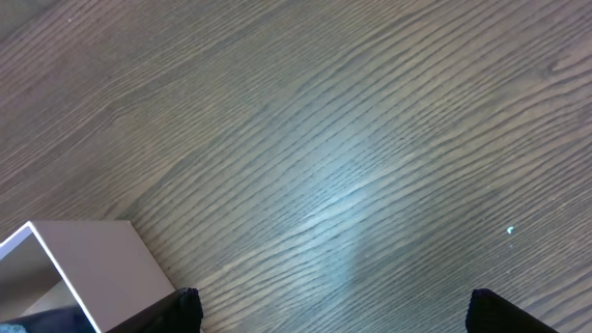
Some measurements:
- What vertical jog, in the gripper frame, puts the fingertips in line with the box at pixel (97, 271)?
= down 10.6 centimeters
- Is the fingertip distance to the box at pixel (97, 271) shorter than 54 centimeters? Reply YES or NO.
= YES
